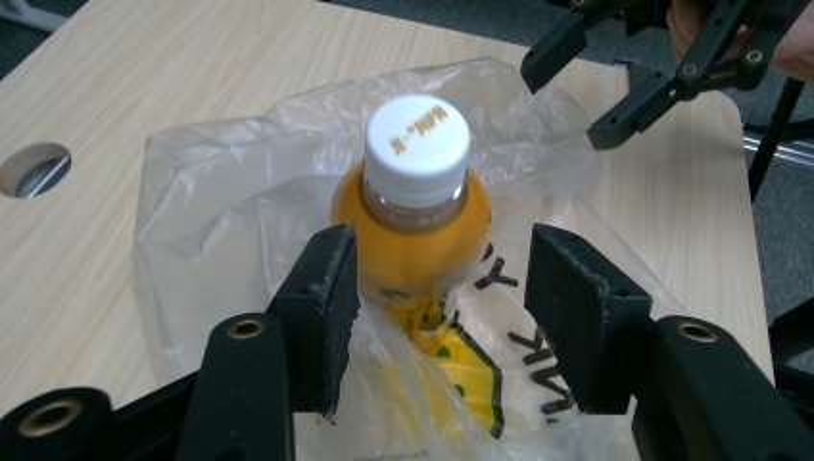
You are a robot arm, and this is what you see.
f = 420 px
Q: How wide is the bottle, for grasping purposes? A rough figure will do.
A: ~0.06 m
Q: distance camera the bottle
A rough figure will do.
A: ~0.12 m
